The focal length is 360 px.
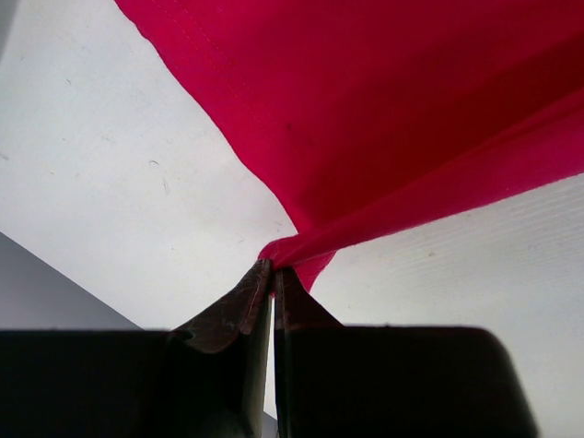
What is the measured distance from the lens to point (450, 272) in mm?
198

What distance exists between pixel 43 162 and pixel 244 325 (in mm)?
206

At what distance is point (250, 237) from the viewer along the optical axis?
0.219 metres

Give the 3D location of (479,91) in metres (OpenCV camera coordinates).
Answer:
(0.066, -0.045, 0.126)

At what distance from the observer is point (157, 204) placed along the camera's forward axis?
0.218 m

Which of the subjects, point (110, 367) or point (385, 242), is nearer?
point (110, 367)

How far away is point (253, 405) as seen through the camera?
6.3cm

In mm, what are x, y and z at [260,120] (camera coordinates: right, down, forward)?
(-14, -43, 156)

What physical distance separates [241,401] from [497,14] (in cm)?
12.9

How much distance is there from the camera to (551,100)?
0.398 ft

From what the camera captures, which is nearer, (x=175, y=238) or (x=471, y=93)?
(x=471, y=93)

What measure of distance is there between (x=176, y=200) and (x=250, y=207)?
1.82 inches

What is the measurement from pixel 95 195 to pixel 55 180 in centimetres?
2.7

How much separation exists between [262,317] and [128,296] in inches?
10.48

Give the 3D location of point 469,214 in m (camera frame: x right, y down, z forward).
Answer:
(0.083, -0.002, 0.169)

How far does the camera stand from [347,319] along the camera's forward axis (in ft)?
0.835

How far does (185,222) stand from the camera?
22.4 cm

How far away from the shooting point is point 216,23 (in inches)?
5.24

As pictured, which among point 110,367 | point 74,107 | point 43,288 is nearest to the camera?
point 110,367

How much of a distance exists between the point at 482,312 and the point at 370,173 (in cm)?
12.3

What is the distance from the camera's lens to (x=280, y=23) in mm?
127

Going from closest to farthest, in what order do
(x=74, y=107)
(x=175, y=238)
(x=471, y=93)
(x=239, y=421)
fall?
(x=239, y=421) < (x=471, y=93) < (x=74, y=107) < (x=175, y=238)

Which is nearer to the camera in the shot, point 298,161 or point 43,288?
point 298,161
